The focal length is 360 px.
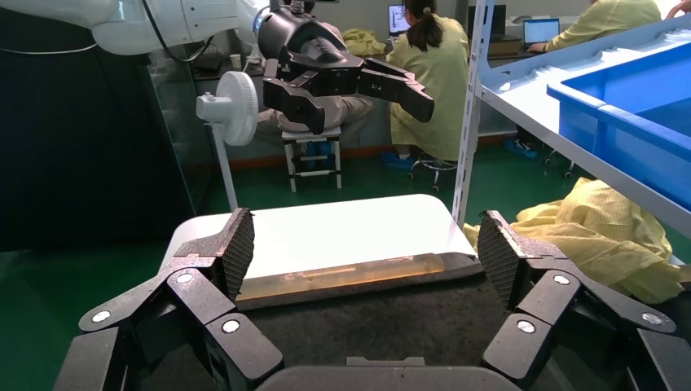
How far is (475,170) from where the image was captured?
2.585 metres

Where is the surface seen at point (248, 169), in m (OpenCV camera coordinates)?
(-0.774, -0.231, 2.760)

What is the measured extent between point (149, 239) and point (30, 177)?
24.49 inches

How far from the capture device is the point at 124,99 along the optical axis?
1.540 m

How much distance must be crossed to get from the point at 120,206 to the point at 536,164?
2.720 meters

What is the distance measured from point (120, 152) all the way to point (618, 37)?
1876mm

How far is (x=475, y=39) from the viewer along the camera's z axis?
1.982ft

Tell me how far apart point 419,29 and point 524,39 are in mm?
1230

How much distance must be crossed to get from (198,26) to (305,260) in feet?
1.333

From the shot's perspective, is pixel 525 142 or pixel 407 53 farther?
pixel 525 142

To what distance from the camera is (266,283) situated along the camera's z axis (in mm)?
571

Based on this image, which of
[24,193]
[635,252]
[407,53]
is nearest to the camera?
[635,252]

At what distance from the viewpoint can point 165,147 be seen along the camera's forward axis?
1.690 metres

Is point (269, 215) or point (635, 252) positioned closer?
point (635, 252)

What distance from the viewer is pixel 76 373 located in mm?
70

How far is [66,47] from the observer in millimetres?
1399

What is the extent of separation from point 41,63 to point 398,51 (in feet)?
5.806

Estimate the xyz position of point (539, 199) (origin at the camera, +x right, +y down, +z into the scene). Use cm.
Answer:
(121.9, 0.2, 224.4)

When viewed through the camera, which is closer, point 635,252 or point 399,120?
point 635,252

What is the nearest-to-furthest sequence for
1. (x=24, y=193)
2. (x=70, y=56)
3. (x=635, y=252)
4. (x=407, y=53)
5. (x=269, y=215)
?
(x=635, y=252) < (x=269, y=215) < (x=70, y=56) < (x=24, y=193) < (x=407, y=53)

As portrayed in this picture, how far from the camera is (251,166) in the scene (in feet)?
9.169

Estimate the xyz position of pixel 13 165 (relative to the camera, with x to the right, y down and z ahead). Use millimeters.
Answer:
(-1542, -156, 1624)

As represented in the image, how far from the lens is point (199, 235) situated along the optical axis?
28.16 inches
